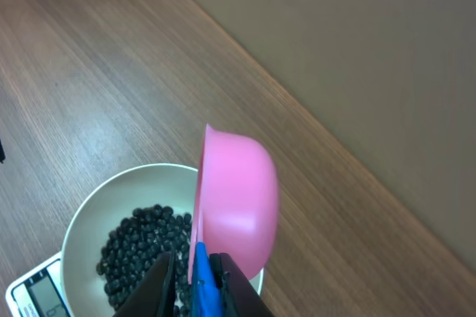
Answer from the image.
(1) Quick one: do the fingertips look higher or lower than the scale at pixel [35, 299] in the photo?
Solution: higher
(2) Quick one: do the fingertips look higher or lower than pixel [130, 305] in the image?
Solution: higher
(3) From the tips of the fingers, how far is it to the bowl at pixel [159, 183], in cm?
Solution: 22.0 cm
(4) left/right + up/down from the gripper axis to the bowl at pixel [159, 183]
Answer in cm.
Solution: 4.0 cm left and 8.4 cm down
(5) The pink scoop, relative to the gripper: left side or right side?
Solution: right
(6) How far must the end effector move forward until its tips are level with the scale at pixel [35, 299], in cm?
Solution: 13.7 cm
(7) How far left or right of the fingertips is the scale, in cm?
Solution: 16.0 cm left
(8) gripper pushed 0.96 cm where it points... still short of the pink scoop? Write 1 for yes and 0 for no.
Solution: 1
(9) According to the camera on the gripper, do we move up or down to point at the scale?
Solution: down
